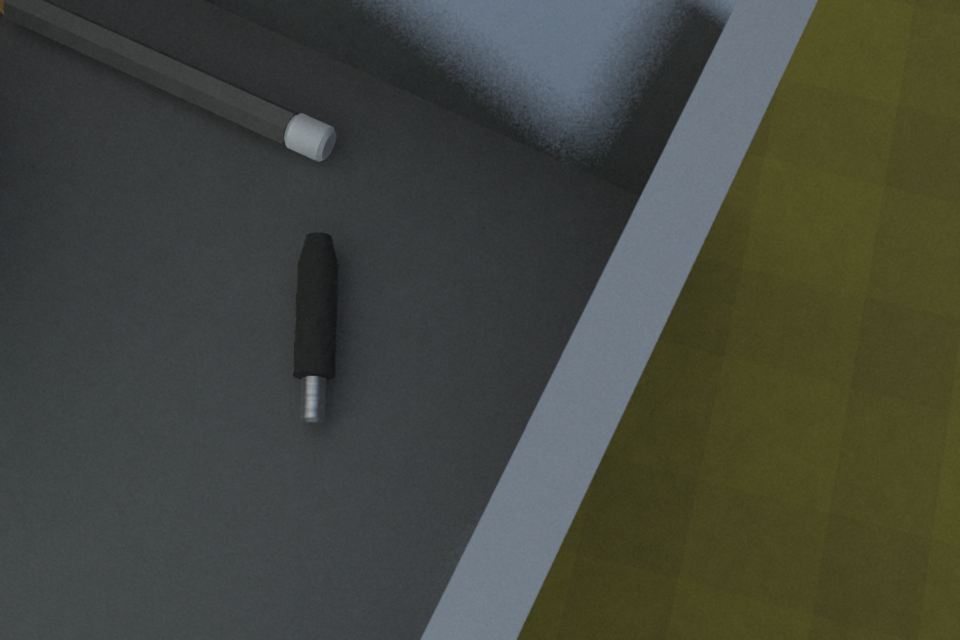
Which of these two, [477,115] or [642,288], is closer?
[642,288]

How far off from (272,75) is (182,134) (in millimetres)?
26

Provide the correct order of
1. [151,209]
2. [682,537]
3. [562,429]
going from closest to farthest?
[562,429] → [682,537] → [151,209]

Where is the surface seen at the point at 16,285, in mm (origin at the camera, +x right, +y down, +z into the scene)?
(-107, -8, 269)

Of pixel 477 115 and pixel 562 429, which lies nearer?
pixel 562 429

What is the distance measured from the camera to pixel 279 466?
0.256m

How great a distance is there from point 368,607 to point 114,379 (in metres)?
0.077

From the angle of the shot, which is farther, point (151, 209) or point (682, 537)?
point (151, 209)

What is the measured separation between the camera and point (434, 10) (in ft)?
0.801

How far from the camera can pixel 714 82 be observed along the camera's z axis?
0.506 feet

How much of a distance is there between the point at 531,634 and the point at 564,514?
120mm

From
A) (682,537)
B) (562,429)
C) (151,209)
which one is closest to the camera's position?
(562,429)

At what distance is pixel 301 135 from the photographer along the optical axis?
0.891ft

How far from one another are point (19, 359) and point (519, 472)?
0.546 ft

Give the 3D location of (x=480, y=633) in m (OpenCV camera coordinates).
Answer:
(0.000, 0.036, 0.132)

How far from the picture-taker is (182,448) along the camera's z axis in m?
0.257

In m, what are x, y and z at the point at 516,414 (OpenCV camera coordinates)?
(0.008, 0.021, 0.260)

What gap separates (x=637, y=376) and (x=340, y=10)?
0.153 metres

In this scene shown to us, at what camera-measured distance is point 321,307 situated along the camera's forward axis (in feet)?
0.846

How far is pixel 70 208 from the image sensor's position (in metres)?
0.275

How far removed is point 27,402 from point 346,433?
2.84 inches

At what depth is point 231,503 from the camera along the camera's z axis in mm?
253

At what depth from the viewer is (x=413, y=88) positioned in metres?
0.282
